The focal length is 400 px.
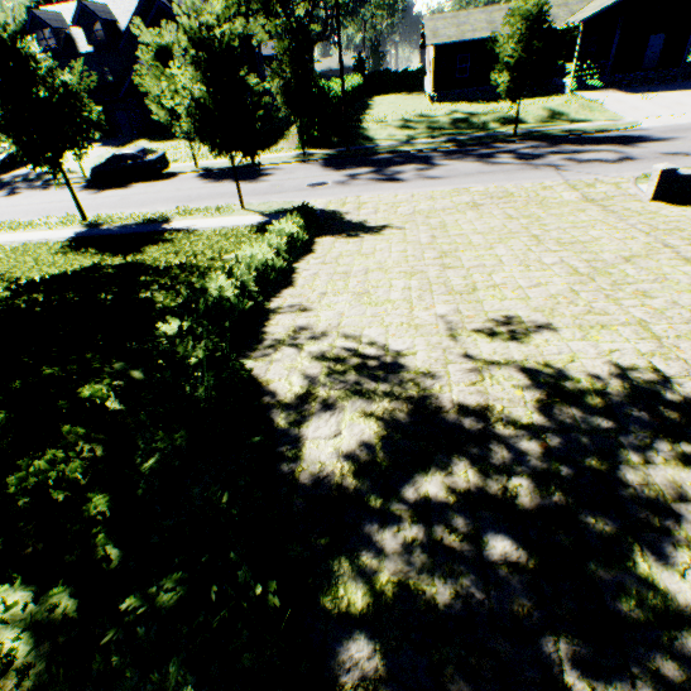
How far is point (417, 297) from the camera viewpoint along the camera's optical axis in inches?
285

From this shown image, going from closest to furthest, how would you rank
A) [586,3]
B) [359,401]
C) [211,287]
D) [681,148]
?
[359,401] → [211,287] → [681,148] → [586,3]

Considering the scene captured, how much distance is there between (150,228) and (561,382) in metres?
15.2

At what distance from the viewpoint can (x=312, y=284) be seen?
8.32m

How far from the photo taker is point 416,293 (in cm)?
741

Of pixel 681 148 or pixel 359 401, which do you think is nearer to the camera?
pixel 359 401

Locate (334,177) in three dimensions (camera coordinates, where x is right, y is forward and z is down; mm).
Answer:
(-575, 19873, -8040)

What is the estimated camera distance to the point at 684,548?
3.01 metres

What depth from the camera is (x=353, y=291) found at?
7797 millimetres

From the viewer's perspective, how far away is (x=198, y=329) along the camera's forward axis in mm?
5314

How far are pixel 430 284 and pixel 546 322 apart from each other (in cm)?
235

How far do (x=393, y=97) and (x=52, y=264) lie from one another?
4900 centimetres

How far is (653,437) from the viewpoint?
3.90 meters

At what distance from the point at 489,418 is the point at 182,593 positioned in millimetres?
3236

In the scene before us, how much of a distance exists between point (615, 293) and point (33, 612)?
811 cm

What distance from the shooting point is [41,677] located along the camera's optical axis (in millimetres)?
2294

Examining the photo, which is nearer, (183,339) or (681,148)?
(183,339)

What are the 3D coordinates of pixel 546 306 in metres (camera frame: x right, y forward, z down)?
(3.14, 6.48, -0.60)

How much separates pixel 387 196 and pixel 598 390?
1304 centimetres

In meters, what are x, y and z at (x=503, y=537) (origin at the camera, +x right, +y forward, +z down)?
(1.25, 3.18, 1.53)

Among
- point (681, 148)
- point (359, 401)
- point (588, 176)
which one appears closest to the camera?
point (359, 401)

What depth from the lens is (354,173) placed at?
793 inches

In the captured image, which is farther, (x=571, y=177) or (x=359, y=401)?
(x=571, y=177)
